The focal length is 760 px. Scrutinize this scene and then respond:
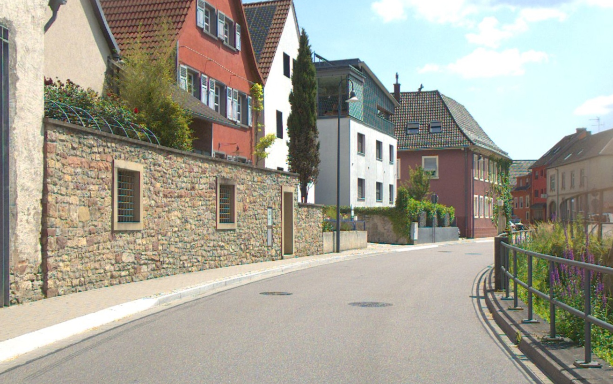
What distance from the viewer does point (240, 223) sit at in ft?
74.0

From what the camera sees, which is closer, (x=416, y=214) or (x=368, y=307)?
(x=368, y=307)

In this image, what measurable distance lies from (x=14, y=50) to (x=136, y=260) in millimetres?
5618

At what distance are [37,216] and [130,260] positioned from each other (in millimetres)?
3584

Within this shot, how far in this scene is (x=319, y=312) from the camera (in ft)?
42.0

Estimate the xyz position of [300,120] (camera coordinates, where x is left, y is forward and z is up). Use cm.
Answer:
(25, 2997, 267)

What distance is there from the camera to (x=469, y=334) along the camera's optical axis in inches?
420

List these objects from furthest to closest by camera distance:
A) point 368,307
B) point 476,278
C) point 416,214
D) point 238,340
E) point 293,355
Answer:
point 416,214 → point 476,278 → point 368,307 → point 238,340 → point 293,355

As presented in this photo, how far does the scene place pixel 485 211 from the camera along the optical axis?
2698 inches

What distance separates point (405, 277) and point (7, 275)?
11.8m

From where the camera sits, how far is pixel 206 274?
1895 cm

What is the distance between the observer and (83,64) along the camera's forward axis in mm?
19544

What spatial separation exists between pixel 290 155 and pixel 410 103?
131 ft

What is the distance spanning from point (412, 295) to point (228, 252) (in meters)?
7.20

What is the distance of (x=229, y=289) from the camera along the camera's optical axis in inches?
655

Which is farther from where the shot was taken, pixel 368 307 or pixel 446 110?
pixel 446 110

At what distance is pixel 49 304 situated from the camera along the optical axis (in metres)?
12.5

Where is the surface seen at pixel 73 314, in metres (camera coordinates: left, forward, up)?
(3.52, 11.34, -1.76)

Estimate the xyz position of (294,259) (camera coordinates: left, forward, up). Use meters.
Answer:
(0.43, 26.55, -2.26)

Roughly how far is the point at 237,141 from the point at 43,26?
646 inches

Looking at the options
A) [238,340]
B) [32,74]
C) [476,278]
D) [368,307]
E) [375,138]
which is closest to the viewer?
[238,340]

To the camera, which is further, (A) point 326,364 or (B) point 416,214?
(B) point 416,214

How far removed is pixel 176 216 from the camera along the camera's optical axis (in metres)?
18.5
